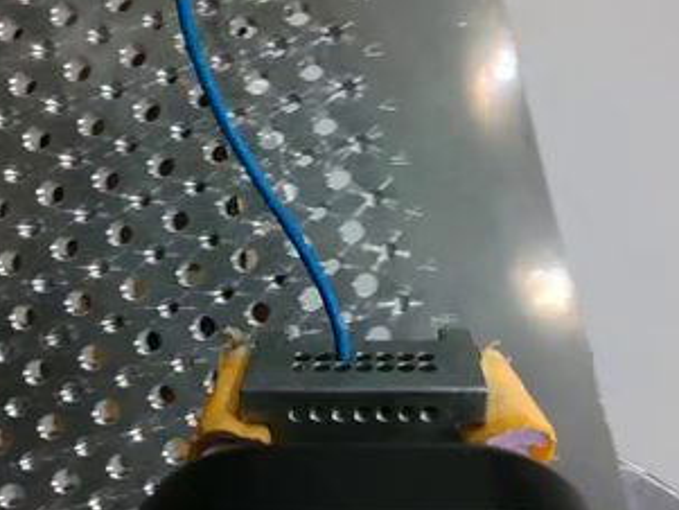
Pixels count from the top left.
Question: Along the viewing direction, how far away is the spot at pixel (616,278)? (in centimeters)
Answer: 25.2

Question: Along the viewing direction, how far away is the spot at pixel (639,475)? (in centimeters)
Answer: 25.5

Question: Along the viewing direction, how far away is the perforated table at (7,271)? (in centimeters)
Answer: 24.5

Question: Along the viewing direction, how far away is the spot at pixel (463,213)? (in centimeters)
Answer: 24.5

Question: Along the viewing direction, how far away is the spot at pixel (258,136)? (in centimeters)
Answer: 24.6

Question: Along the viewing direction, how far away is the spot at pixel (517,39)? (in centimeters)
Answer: 25.0

